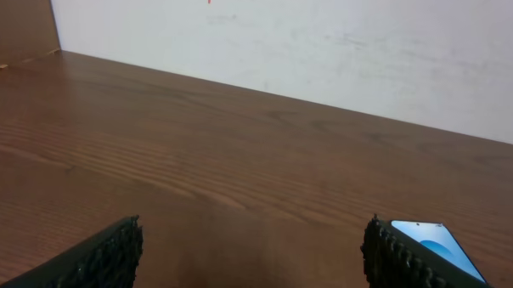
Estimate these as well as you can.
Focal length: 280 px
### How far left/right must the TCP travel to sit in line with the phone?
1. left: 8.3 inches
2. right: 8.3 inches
2

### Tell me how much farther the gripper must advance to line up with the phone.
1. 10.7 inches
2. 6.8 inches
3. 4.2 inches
2

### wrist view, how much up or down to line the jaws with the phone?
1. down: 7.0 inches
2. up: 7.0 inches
1

